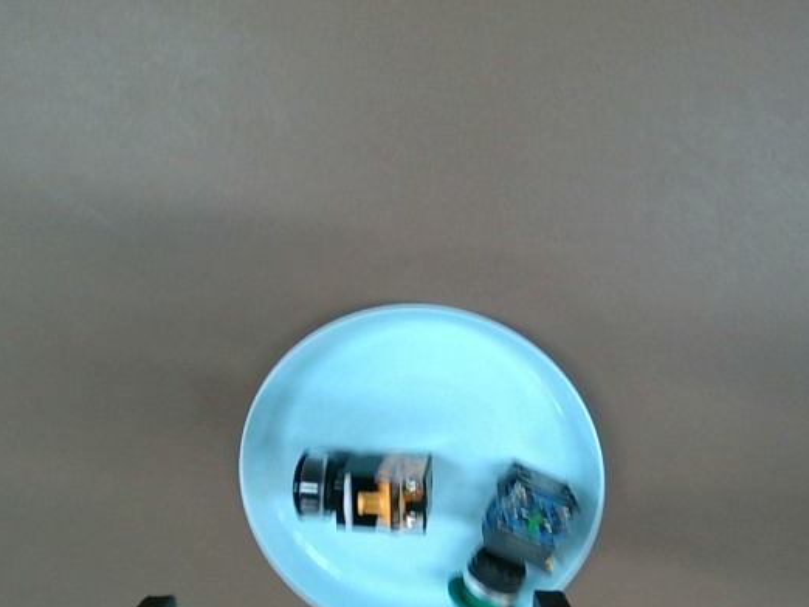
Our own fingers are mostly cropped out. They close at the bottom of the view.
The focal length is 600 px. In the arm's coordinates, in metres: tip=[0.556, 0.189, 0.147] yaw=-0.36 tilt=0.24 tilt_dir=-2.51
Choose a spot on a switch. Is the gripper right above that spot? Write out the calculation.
Switch: at (361, 491)
Where the gripper would land: (415, 415)
Offset right in the picture ≈ -0.023 m
Offset up in the picture ≈ -0.029 m
Picture right, in the arm's axes = (cos(yaw), sin(yaw)) = (cos(-0.36), sin(-0.36)) = (0.936, -0.352)
Picture up, in the arm's axes = (-sin(yaw), cos(yaw)) = (0.352, 0.936)
Move = offset right · picture right + offset up · picture up = -0.023 · (0.936, -0.352) + (-0.029) · (0.352, 0.936) = (-0.032, -0.019) m
Goal = tip + move = (0.556, 0.189) + (-0.032, -0.019) = (0.524, 0.170) m
Length of the move = √((-0.032)² + (-0.019)²) = 0.037 m
Lined up (within 0.02 m)? 0.037 ≥ 0.02, so no
